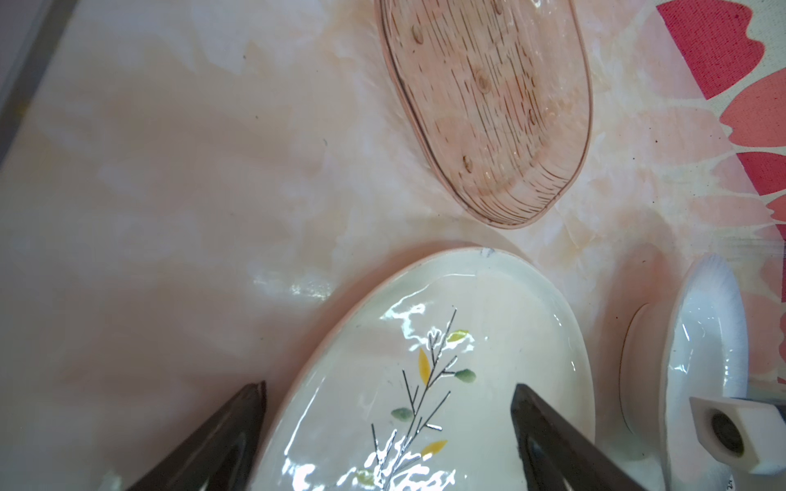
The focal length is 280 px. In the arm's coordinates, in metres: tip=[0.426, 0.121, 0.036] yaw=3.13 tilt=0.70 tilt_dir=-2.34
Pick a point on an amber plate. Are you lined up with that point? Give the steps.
Amber plate: pixel (489, 72)
Going straight down, the gripper lands at: (362, 371)
Error right in the picture ≈ 0.081 m
Error up in the picture ≈ 0.142 m
Picture right, in the arm's axes = (cos(yaw), sin(yaw)) = (cos(3.13), sin(3.13)) = (-1.000, 0.012)
Picture up, in the arm's axes = (-sin(yaw), cos(yaw)) = (-0.012, -1.000)
Move = error right × picture right + error up × picture up = 0.081 × (-1.000, 0.012) + 0.142 × (-0.012, -1.000) = (-0.083, -0.141) m
New position = tip + move = (0.426, 0.121) + (-0.083, -0.141) = (0.343, -0.020) m
Length of the move = √((-0.083)² + (-0.141)²) = 0.164 m
Lined up (within 0.02 m)? 0.164 ≥ 0.02, so no
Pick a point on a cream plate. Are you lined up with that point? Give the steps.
Cream plate: pixel (514, 340)
Going straight down, the gripper lands at: (362, 371)
Error right in the picture ≈ 0.095 m
Error up in the picture ≈ -0.003 m
Picture right, in the arm's axes = (cos(yaw), sin(yaw)) = (cos(3.13), sin(3.13)) = (-1.000, 0.012)
Picture up, in the arm's axes = (-sin(yaw), cos(yaw)) = (-0.012, -1.000)
Move = error right × picture right + error up × picture up = 0.095 × (-1.000, 0.012) + (-0.003) × (-0.012, -1.000) = (-0.095, 0.004) m
New position = tip + move = (0.426, 0.121) + (-0.095, 0.004) = (0.331, 0.125) m
Length of the move = √((-0.095)² + 0.004²) = 0.095 m
Lined up (within 0.02 m)? 0.095 ≥ 0.02, so no
